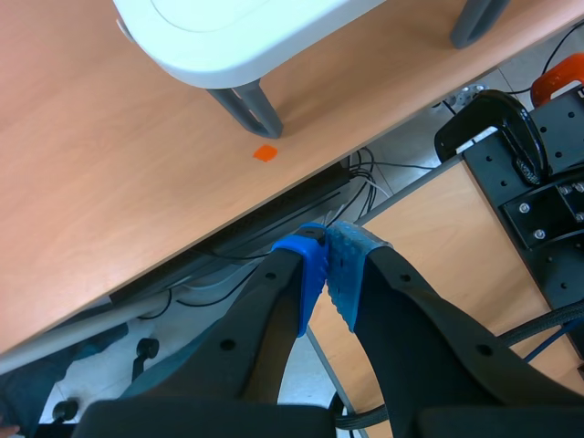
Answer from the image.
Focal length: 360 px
1. Compare the point at (328, 261) with the point at (569, 203): which one is closer to the camera?
The point at (328, 261)
2. Compare the point at (108, 195) with the point at (523, 156): which one is closer to the camera?
The point at (523, 156)
3. Compare the point at (137, 170) with the point at (474, 286): which one is closer to the camera?
The point at (474, 286)
4. Estimate the distance from the camera to the point at (322, 52). [inches] A rough figure will do.
17 in
